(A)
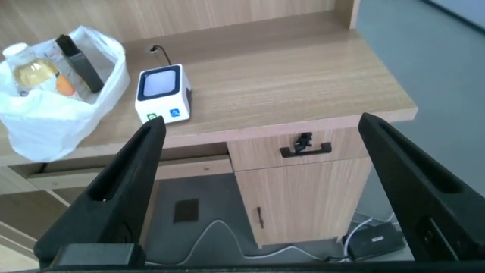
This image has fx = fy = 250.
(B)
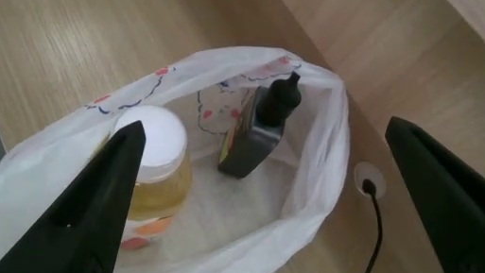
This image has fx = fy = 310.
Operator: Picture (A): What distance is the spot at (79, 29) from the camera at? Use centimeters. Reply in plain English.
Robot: The range from the camera to the spot at (79, 29) is 59.7 cm.
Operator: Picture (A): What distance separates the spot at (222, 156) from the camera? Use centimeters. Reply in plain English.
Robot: The range from the camera to the spot at (222, 156) is 58.9 cm.
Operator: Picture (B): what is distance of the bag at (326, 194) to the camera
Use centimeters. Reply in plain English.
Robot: The bag at (326, 194) is at a depth of 30.5 cm.
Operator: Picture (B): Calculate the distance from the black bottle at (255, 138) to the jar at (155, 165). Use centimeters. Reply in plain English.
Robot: distance from the black bottle at (255, 138) to the jar at (155, 165) is roughly 13.0 cm
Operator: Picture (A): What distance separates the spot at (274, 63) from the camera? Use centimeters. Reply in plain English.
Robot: The depth at the spot at (274, 63) is 62.1 cm.
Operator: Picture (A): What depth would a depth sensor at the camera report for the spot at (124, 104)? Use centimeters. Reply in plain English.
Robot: The estimated depth of the spot at (124, 104) from the camera is 58.3 cm.
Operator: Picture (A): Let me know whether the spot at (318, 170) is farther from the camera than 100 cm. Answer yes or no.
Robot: no
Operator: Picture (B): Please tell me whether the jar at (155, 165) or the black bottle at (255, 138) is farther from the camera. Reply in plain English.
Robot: Comparing how far the jar at (155, 165) and the black bottle at (255, 138) are from the camera, the farther is the black bottle.
